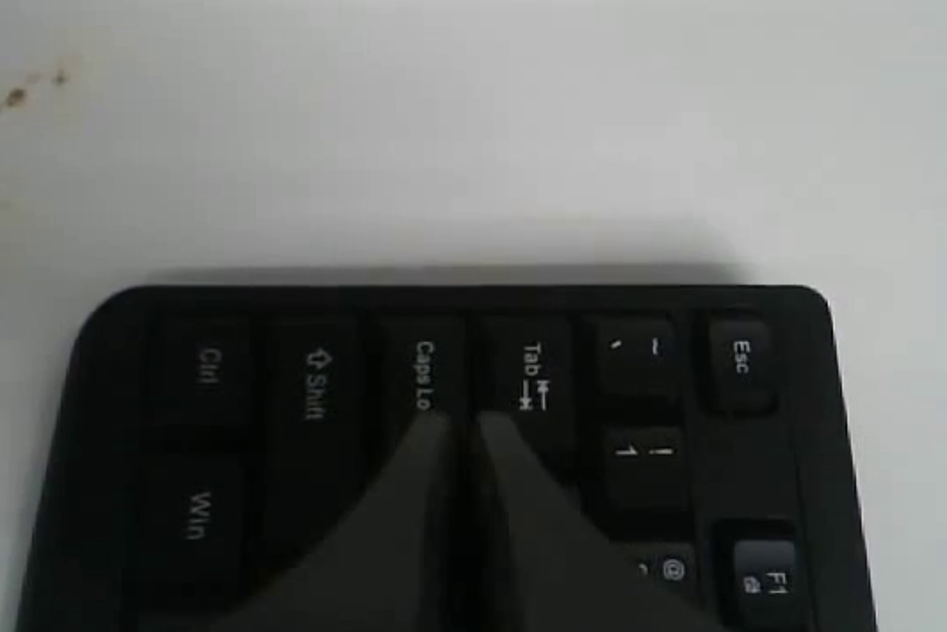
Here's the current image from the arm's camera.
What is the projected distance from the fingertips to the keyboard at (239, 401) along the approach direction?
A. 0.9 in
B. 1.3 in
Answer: B. 1.3 in
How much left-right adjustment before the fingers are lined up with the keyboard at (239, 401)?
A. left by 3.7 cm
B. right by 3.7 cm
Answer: A. left by 3.7 cm
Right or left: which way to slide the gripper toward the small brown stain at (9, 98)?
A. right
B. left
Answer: B. left
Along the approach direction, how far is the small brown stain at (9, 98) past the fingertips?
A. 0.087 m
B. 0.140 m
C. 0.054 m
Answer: A. 0.087 m
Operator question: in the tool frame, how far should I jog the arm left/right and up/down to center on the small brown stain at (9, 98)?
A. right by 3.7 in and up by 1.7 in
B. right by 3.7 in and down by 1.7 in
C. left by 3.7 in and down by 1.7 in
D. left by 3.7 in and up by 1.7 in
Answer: D. left by 3.7 in and up by 1.7 in
